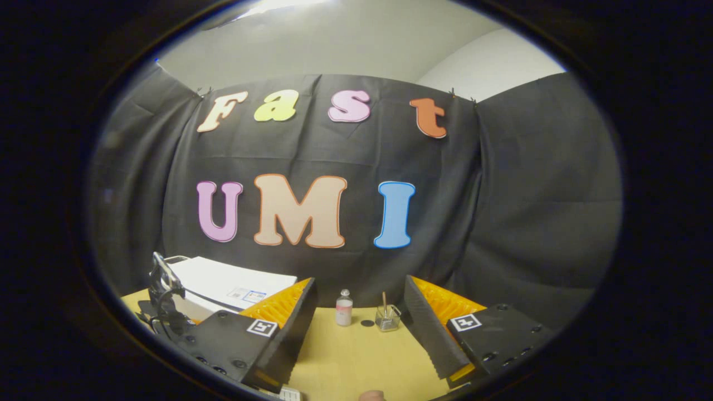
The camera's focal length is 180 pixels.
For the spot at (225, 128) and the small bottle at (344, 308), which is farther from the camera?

the spot at (225, 128)

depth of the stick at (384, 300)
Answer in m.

0.592 m

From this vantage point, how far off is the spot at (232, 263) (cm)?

60.8 cm

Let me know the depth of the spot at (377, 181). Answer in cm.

70.1 cm

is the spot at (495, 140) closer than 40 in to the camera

yes

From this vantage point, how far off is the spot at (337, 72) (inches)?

58.8 in

